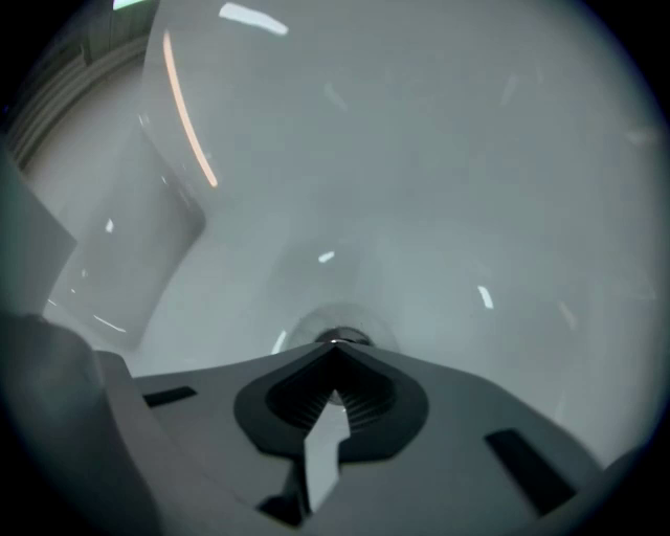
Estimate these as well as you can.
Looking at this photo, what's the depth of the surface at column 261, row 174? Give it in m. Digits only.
0.379
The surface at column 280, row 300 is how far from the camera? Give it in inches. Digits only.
13.0
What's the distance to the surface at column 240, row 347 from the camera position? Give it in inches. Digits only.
11.8
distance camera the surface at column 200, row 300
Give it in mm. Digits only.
318
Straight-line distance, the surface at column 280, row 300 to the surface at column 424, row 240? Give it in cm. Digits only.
36.3
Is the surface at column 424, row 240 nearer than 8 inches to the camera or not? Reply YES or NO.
NO.
